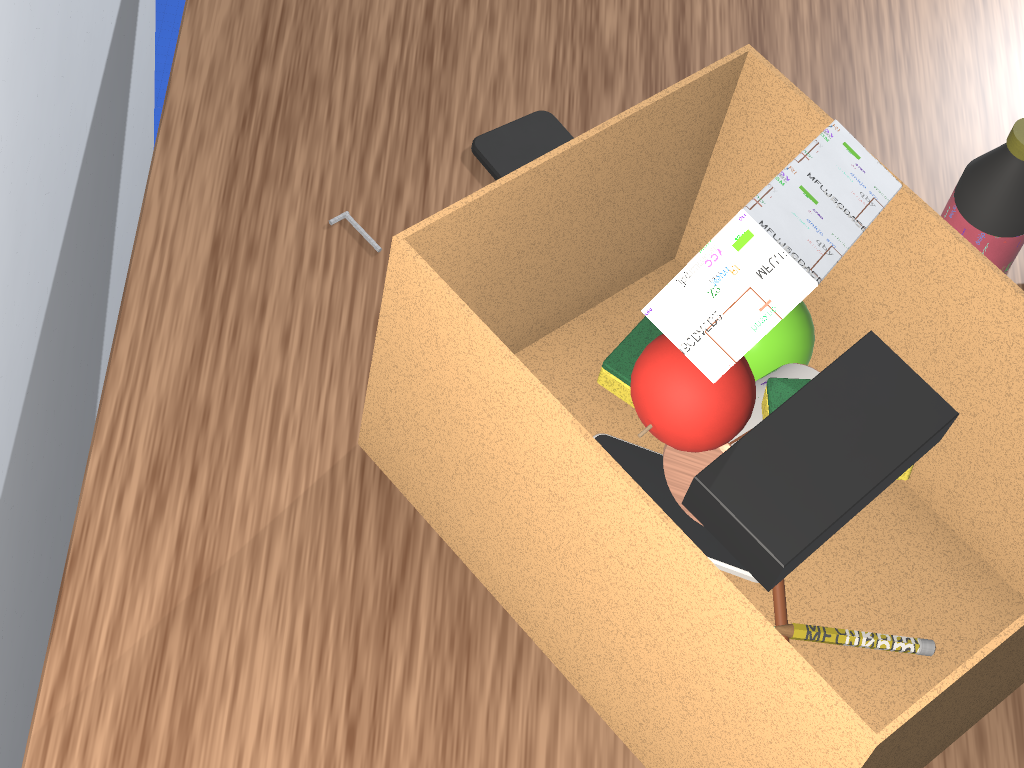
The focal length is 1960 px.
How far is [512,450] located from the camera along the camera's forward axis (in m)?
1.154

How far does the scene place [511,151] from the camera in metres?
1.485

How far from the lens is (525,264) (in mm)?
1285

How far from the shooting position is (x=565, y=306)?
4.531ft

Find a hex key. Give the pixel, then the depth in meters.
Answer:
(357, 228), 1.425 meters

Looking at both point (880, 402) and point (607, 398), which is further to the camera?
point (607, 398)

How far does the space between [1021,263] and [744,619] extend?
23.06 inches

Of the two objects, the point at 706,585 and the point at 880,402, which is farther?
the point at 880,402

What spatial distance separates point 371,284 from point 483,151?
0.154m

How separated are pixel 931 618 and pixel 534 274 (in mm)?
351

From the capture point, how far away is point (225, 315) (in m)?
1.365

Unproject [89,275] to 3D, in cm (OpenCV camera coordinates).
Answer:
(-35.0, -9.0, 161.8)

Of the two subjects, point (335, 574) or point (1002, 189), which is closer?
point (335, 574)

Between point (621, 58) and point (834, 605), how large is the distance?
1.665 ft

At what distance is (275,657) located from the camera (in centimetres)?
121.9

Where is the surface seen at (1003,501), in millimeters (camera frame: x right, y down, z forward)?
(326, 78, 1298)

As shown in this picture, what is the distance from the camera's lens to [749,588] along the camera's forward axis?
1.299 meters

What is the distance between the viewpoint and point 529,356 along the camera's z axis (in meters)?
1.382
